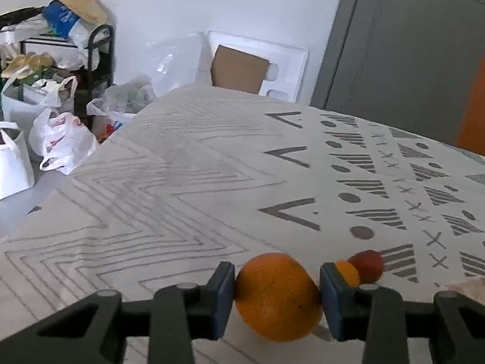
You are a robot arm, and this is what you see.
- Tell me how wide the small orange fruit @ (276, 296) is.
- about 3.1 centimeters
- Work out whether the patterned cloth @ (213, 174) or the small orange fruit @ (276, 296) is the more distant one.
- the patterned cloth
